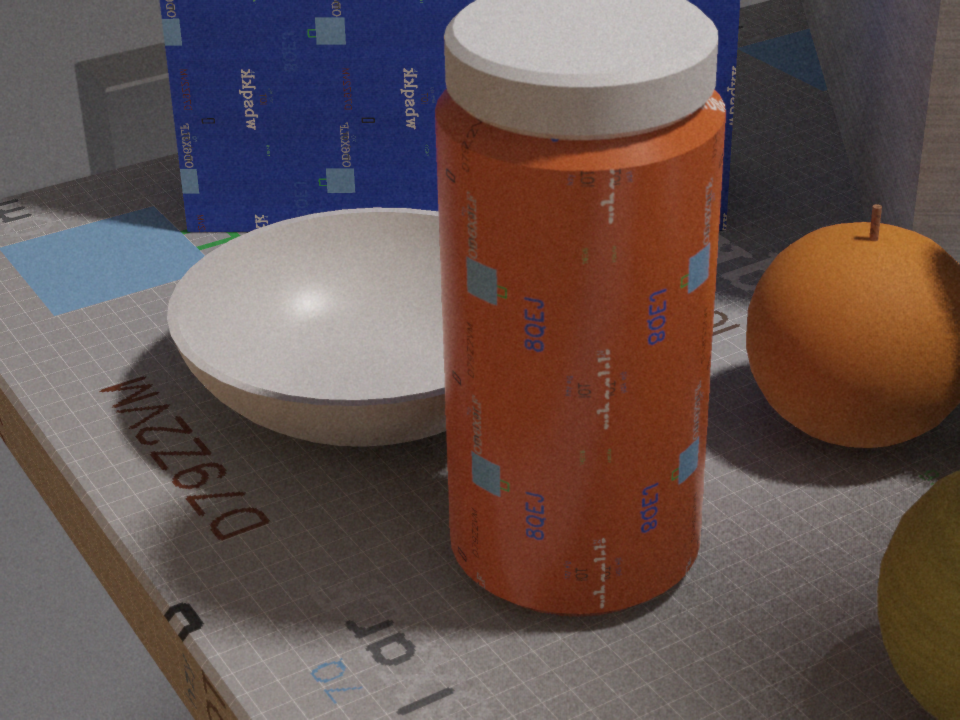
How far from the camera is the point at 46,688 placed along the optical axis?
5.829 feet

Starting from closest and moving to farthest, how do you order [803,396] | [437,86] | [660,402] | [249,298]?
1. [660,402]
2. [803,396]
3. [249,298]
4. [437,86]

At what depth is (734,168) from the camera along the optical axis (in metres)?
0.66

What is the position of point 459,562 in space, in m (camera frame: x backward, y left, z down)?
(-0.454, 0.005, 0.052)

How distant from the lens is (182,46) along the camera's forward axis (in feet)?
1.94

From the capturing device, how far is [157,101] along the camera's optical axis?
212.6cm

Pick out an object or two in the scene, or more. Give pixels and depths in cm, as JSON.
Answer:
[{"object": "bowl", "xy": [322, 326], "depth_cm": 55.9}]

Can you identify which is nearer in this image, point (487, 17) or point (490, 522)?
point (487, 17)

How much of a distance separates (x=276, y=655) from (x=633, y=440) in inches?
4.13

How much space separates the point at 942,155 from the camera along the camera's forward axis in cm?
52.8

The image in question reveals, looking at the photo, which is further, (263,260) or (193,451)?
(263,260)

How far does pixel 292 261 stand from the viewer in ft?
1.84

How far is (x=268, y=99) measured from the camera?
1.967ft

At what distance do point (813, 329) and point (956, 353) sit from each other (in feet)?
0.13

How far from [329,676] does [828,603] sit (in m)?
0.13

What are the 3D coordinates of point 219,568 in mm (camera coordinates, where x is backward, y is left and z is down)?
(-465, 69, 55)

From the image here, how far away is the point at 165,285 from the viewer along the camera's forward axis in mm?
596
